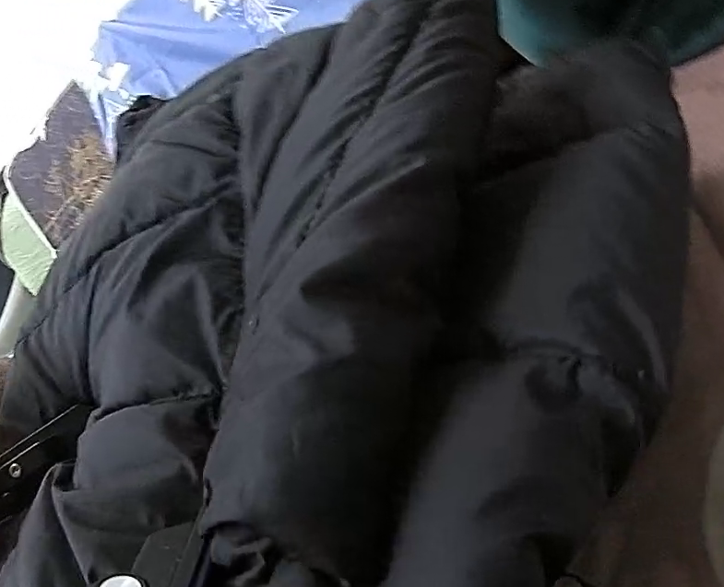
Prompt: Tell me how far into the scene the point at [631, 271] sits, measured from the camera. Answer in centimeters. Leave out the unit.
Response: 9.3

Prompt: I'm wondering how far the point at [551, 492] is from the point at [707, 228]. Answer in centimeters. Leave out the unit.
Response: 14.6

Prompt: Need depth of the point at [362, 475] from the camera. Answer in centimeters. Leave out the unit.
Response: 8.2

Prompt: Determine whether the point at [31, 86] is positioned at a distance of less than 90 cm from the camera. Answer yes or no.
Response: no

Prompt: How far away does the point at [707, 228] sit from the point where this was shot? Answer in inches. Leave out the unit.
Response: 6.8

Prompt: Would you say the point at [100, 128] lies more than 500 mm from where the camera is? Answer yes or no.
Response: yes

